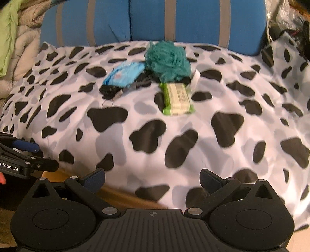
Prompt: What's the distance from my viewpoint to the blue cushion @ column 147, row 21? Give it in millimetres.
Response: It's about 475 millimetres away.

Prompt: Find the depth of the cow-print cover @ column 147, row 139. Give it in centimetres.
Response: Maybe 26.8 centimetres.

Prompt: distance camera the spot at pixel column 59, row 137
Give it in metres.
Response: 0.298 metres, roughly.

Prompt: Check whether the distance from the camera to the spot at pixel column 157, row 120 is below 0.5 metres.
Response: yes

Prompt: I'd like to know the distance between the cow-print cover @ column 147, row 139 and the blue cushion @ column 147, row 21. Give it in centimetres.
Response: It comes to 52.9 centimetres.

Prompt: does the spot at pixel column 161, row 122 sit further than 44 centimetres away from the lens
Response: no

